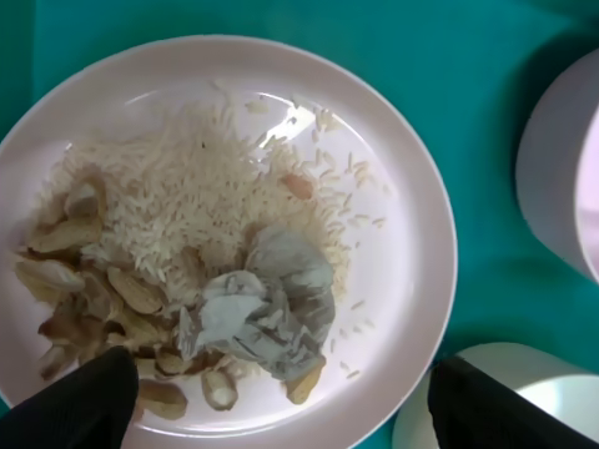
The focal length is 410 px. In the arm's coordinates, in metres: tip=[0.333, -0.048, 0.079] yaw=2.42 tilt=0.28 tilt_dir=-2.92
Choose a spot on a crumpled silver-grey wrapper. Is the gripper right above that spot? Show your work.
Crumpled silver-grey wrapper: at (263, 309)
Where the gripper would land: (269, 327)
Error right in the picture: about -0.001 m
Error up in the picture: about 0.006 m
Picture right, in the arm's axes = (cos(yaw), sin(yaw)) = (cos(2.42), sin(2.42)) = (-0.751, 0.661)
Picture up, in the arm's axes = (-sin(yaw), cos(yaw)) = (-0.661, -0.751)
Move = error right * picture right + error up * picture up = -0.001 * (-0.751, 0.661) + 0.006 * (-0.661, -0.751) = (-0.003, -0.005) m
New position = tip + move = (0.333, -0.048) + (-0.003, -0.005) = (0.330, -0.053) m
Distance to move = sqrt((-0.003)^2 + (-0.005)^2) = 0.006 m
Lined up (within 0.02 m)? 0.006 < 0.02, so yes
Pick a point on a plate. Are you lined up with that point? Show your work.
Plate: at (384, 149)
Where the gripper would land: (269, 327)
Error right in the picture: about 0.053 m
Error up in the picture: about 0.048 m
Picture right, in the arm's axes = (cos(yaw), sin(yaw)) = (cos(2.42), sin(2.42)) = (-0.751, 0.661)
Picture up, in the arm's axes = (-sin(yaw), cos(yaw)) = (-0.661, -0.751)
Move = error right * picture right + error up * picture up = 0.053 * (-0.751, 0.661) + 0.048 * (-0.661, -0.751) = (-0.072, -0.001) m
New position = tip + move = (0.333, -0.048) + (-0.072, -0.001) = (0.261, -0.049) m
Distance to move = sqrt((-0.072)^2 + (-0.001)^2) = 0.072 m
Lined up (within 0.02 m)? 0.072 >= 0.02, so no
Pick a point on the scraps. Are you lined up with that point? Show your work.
Scraps: at (89, 293)
Where the gripper would land: (269, 327)
Error right in the picture: about -0.062 m
Error up in the picture: about -0.005 m (as if seen from straight overhead; perspective puts the point's pixel above the landing spot)
Picture right, in the arm's axes = (cos(yaw), sin(yaw)) = (cos(2.42), sin(2.42)) = (-0.751, 0.661)
Picture up, in the arm's axes = (-sin(yaw), cos(yaw)) = (-0.661, -0.751)
Move = error right * picture right + error up * picture up = -0.062 * (-0.751, 0.661) + (-0.005) * (-0.661, -0.751) = (0.050, -0.037) m
New position = tip + move = (0.333, -0.048) + (0.050, -0.037) = (0.383, -0.085) m
Distance to move = sqrt(0.050^2 + (-0.037)^2) = 0.062 m
Lined up (within 0.02 m)? 0.062 >= 0.02, so no
